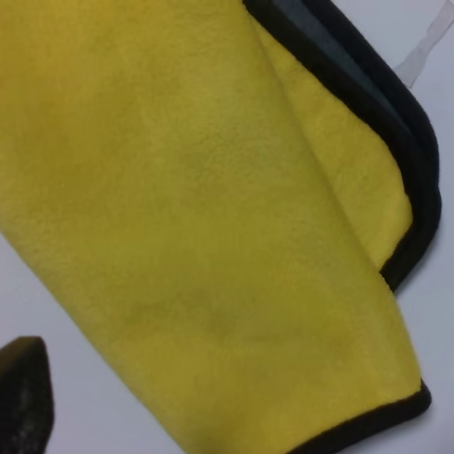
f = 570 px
For a straight-on approach to the yellow cloth at (130, 141), shift the end effector 0.04 meters to the left and 0.02 meters up.
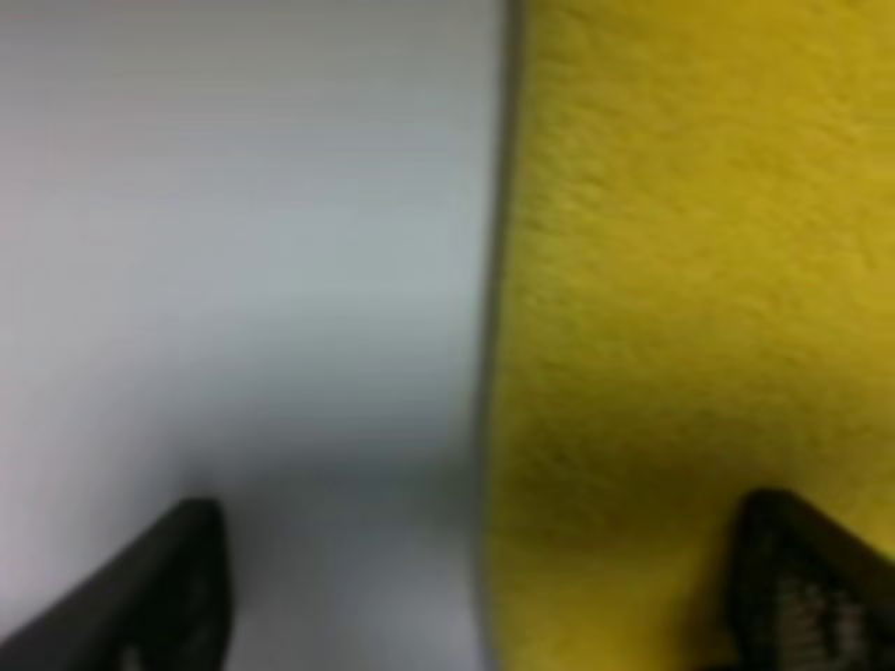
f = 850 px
For a straight-on approach to the yellow cloth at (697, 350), shift the end effector 0.03 meters to the right and 0.03 meters up.
